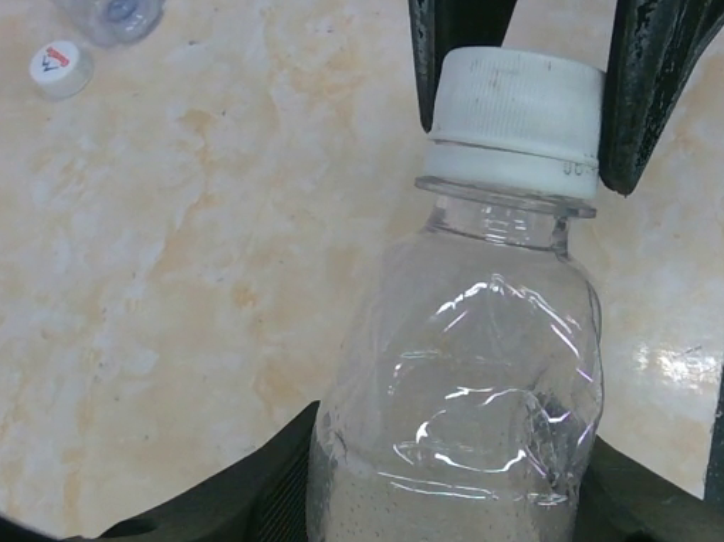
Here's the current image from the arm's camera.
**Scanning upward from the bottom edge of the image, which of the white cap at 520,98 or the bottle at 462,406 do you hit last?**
the white cap

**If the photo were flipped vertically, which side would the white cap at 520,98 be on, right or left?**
right

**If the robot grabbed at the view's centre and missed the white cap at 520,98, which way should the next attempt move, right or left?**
right

